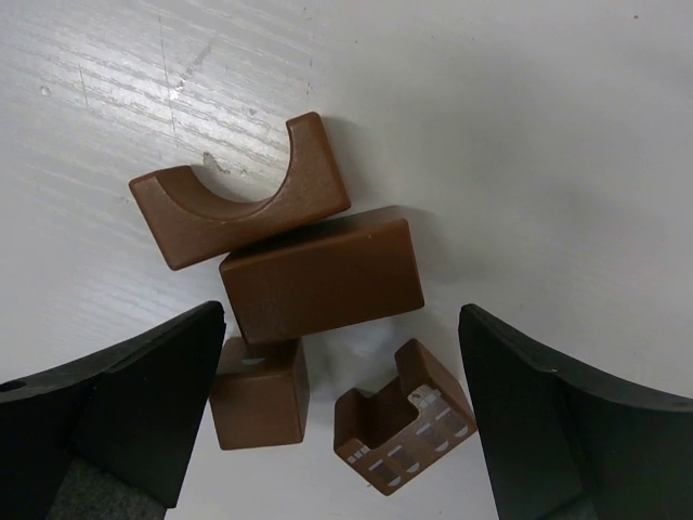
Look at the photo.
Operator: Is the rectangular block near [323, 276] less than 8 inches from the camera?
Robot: Yep.
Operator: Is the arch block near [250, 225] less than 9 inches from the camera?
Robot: Yep.
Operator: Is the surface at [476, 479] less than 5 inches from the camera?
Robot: Nope.
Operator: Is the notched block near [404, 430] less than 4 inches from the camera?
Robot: Nope.
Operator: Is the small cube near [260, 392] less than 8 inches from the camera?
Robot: Yep.
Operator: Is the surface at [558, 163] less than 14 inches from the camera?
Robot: Yep.
